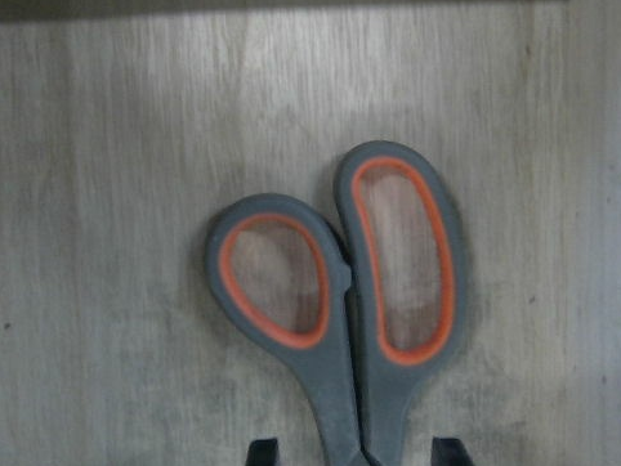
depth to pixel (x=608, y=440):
7 inches
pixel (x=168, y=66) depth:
7 inches
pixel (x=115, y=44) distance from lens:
7 inches
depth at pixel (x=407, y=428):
8 inches
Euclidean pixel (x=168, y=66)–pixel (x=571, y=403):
6 inches
